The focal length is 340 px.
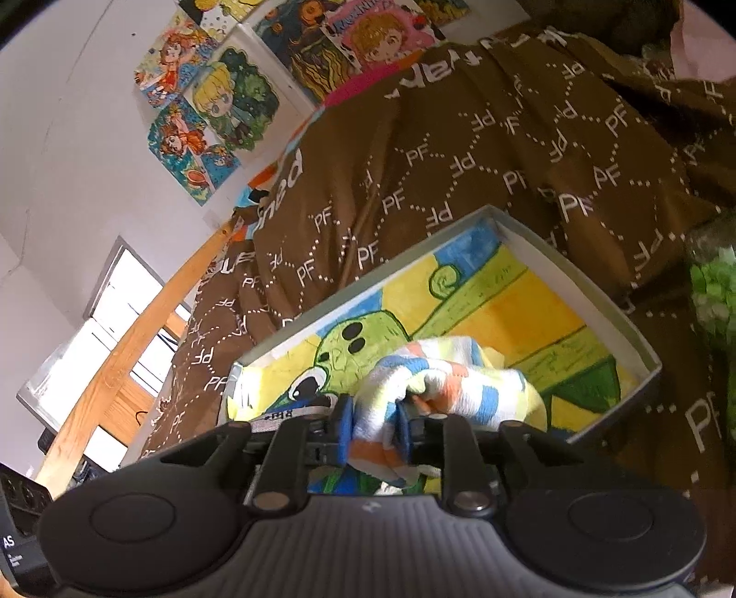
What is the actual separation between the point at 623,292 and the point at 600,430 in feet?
0.330

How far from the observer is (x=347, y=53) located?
72.9cm

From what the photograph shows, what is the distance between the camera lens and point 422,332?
31.1cm

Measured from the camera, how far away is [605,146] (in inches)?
9.84

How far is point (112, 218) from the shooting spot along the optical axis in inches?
46.12

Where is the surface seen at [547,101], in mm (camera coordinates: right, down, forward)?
(201, -251, 295)

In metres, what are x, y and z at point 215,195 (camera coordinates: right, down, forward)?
(-0.563, -0.445, 1.072)

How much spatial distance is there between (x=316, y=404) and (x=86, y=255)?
6.043 ft

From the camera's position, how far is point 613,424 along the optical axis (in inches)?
5.68

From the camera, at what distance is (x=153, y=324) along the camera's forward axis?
0.615m

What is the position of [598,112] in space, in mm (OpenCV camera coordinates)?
(244, -224, 257)

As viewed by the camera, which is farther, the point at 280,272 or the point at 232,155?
the point at 232,155

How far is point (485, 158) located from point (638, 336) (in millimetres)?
291

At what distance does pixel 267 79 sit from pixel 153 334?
2.571 ft

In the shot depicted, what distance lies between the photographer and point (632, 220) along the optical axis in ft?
0.672

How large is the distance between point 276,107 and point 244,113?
0.115 metres

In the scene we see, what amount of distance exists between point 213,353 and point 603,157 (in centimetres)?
54.0

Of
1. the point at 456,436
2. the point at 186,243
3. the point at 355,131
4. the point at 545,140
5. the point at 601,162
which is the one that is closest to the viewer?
the point at 456,436

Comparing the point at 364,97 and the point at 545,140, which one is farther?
the point at 364,97

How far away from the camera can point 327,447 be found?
0.088 metres

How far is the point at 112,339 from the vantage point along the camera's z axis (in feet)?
5.743

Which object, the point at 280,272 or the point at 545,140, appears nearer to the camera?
the point at 545,140

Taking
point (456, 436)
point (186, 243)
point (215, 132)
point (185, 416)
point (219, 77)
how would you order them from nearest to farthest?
point (456, 436) → point (185, 416) → point (219, 77) → point (215, 132) → point (186, 243)
